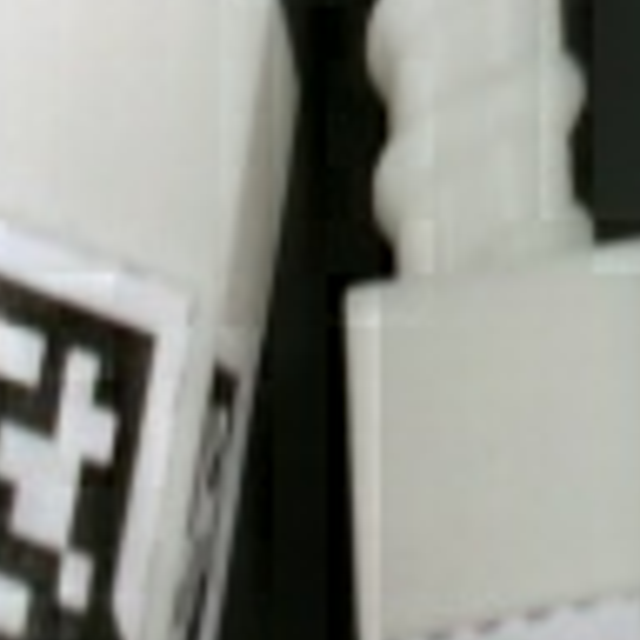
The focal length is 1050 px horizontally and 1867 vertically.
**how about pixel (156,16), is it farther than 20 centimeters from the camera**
no

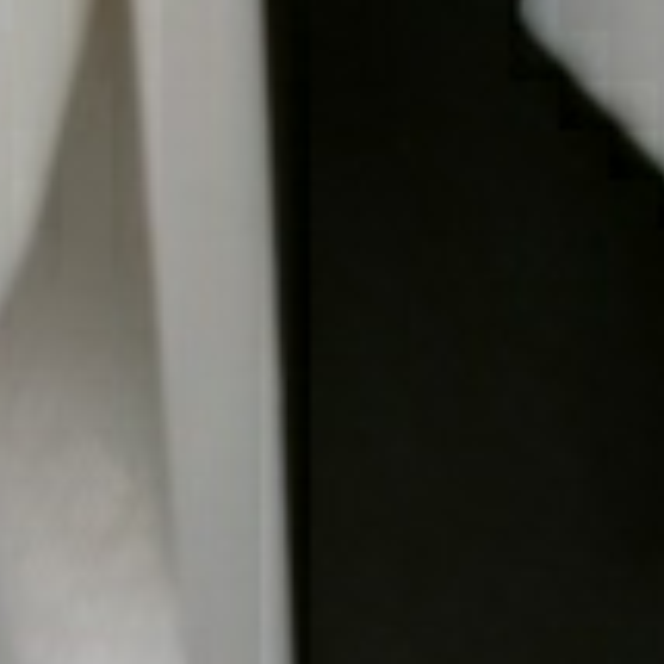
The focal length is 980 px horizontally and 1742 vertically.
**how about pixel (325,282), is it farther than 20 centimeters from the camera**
no

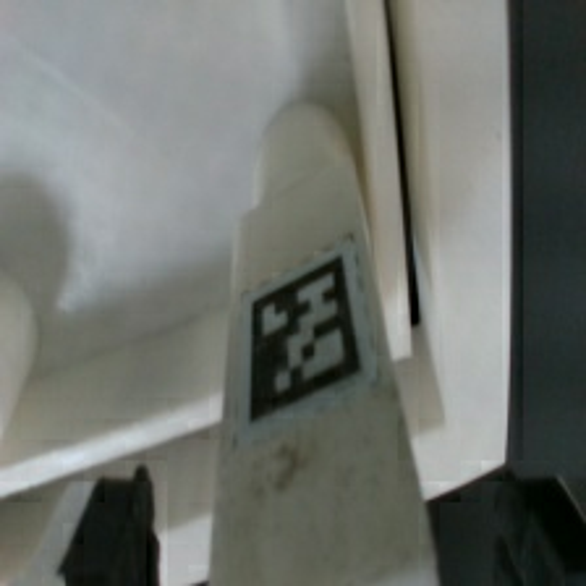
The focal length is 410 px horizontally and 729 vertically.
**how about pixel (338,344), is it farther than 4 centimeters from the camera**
yes

